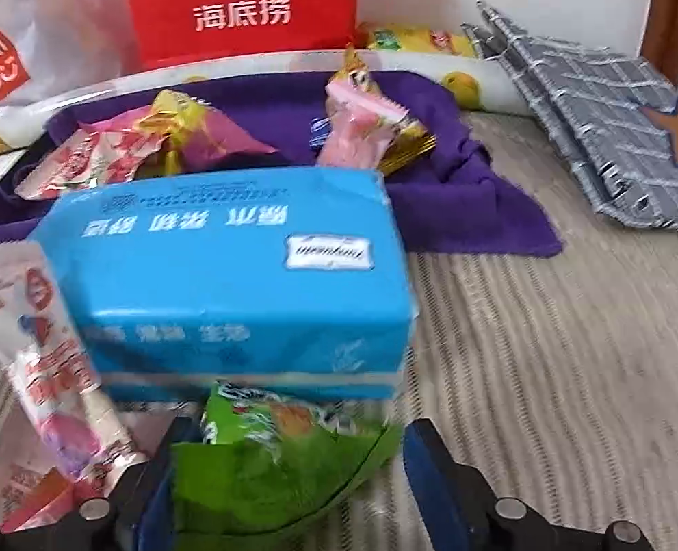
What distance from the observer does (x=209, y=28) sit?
0.36 meters

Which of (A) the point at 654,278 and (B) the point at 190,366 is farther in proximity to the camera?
(A) the point at 654,278

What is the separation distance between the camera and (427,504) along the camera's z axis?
88mm

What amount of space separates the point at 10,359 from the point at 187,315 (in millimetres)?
55

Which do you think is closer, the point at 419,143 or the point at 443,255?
the point at 443,255

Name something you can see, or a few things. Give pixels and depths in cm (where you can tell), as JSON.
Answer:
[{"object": "green snack packet", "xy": [268, 480]}, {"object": "blue tissue box", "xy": [227, 274], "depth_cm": 12.5}, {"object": "white-and-red sachet", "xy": [42, 350], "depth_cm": 9.7}, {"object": "checked grey cloth", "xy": [616, 132], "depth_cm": 30.3}]

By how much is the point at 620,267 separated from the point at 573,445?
139mm

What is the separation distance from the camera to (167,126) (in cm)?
22.7

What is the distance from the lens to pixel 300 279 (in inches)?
4.91

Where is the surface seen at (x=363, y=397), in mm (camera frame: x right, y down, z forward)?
(10, 45, 154)

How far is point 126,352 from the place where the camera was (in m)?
0.12

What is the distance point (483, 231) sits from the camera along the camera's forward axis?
0.22 meters

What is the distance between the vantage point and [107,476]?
0.09 m

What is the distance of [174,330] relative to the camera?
0.12 metres

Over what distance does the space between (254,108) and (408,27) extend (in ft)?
0.81

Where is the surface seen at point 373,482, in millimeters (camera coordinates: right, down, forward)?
(13, 72, 134)

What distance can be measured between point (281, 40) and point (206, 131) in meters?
0.20

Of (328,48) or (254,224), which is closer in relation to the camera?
(254,224)
